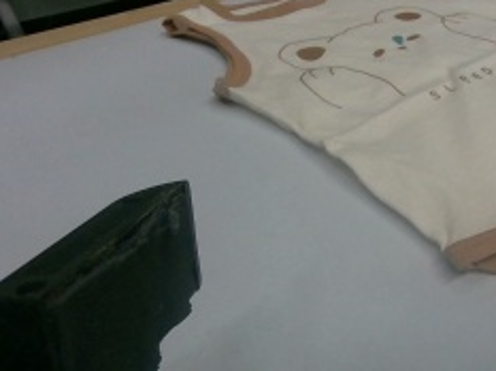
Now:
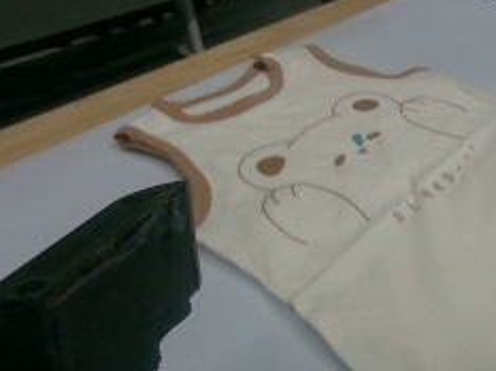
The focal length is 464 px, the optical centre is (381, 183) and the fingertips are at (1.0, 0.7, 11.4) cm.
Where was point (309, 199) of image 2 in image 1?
[346, 77]
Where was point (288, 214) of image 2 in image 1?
[325, 86]
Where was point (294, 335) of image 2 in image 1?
[323, 170]
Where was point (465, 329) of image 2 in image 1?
out of view
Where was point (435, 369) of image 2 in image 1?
[464, 203]
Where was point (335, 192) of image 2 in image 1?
[372, 75]
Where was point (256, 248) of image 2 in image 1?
[292, 105]
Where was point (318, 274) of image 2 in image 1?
[351, 127]
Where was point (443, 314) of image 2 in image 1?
[475, 165]
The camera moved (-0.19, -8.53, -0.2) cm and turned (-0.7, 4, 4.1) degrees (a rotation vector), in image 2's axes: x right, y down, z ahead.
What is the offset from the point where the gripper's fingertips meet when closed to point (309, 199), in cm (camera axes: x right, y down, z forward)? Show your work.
Match in image 1: (346, 77)
Lens distortion: small
With the camera's turn undone = (346, 77) rotated by (0.7, -4, -4.1) degrees = (305, 74)
Shift in y = 74 − 199 = -125 px
Pixels from centre = 74 − 183 = -109 px
Depth = (focal length × move down − pixels from centre × move ahead) ÷ shift = (464 × (-8.53) − (-109) × (-0.2)) ÷ (-125) = (-3957.92 − 21.8) ÷ (-125) = -3979.72 ÷ (-125) = 31.8 cm
Right of the camera = (x − centre x) × depth ÷ focal length = (309 − 381) × 31.8 ÷ 464 = -4.9 cm
Down from the camera = (y − centre y) × depth ÷ focal length = (199 − 183) × 31.8 ÷ 464 = 1.1 cm
From the fingertips = (right, down, depth) − fingertips = (-4.9, 1.1, 31.8) − (1.0, 0.7, 11.4) = (-5.9, 0.4, 20.4) cm
Between the fingers? no
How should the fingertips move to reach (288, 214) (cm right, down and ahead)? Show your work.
Match in image 1: (325, 86)
Lens distortion: small
With the camera's turn undone = (325, 86) rotated by (0.7, -4, -4.1) degrees = (285, 84)
Shift in y = 84 − 214 = -130 px
Pixels from centre = 84 − 183 = -99 px
Depth = (focal length × move down − pixels from centre × move ahead) ÷ shift = (464 × (-8.53) − (-99) × (-0.2)) ÷ (-130) = (-3957.92 − 19.8) ÷ (-130) = -3977.72 ÷ (-130) = 30.6 cm
Right of the camera = (x − centre x) × depth ÷ focal length = (288 − 381) × 30.6 ÷ 464 = -6.1 cm
Down from the camera = (y − centre y) × depth ÷ focal length = (214 − 183) × 30.6 ÷ 464 = 2.0 cm
From the fingertips = (right, down, depth) − fingertips = (-6.1, 2.0, 30.6) − (1.0, 0.7, 11.4) = (-7.1, 1.3, 19.2) cm
Between the fingers? no
